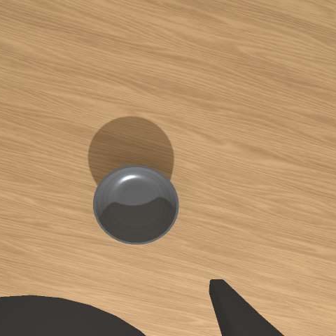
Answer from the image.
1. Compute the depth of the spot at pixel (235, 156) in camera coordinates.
roughly 0.35 m
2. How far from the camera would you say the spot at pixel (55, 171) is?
roughly 0.34 m
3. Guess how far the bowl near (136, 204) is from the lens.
roughly 0.35 m
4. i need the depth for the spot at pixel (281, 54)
roughly 0.32 m
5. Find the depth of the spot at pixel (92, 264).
roughly 0.38 m
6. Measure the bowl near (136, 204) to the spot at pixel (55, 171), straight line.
roughly 0.11 m
